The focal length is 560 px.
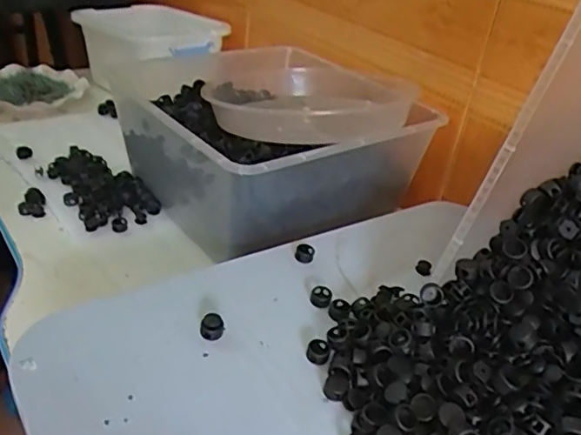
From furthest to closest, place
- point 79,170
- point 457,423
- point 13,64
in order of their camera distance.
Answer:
point 13,64
point 79,170
point 457,423

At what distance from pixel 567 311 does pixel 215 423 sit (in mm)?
248

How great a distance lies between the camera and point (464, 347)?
385mm

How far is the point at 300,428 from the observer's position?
36.5 cm

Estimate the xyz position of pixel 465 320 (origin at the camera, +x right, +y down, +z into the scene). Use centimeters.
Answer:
(12.1, 7.1, 38.9)

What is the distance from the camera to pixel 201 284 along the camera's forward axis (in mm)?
454

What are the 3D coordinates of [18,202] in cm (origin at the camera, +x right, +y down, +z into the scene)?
(-29.9, -1.7, 61.9)

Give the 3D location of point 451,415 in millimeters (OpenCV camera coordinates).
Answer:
(99, 122, 346)

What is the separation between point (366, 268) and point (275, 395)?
17.4cm

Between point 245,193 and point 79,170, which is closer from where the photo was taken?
point 245,193

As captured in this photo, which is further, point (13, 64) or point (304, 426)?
point (13, 64)

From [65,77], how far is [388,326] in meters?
0.683

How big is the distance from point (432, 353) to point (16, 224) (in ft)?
1.488

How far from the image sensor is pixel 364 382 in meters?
0.386

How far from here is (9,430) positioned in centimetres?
106.3

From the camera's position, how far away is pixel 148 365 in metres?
0.377

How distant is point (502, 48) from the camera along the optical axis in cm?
57.7

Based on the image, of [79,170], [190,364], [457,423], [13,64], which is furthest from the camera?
[13,64]

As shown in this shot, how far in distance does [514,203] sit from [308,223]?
22.9 cm

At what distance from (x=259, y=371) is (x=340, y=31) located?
37.77 inches

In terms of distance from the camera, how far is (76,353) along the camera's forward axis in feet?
1.243

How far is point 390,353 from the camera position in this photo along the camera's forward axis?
402 millimetres
